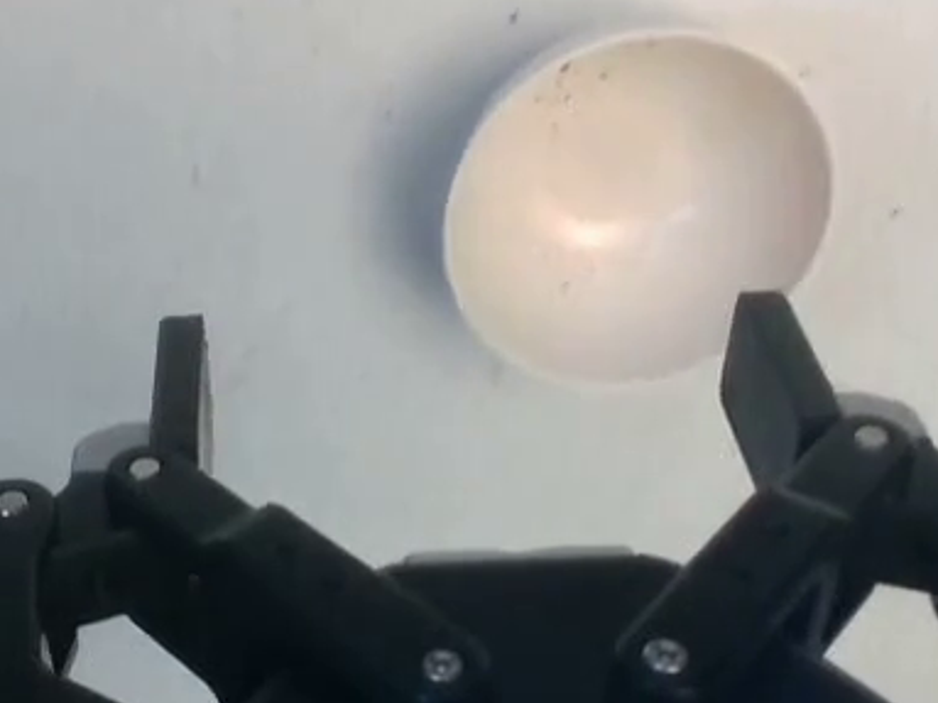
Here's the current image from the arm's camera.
From the image, the width of the bowl is estimated at 12cm.
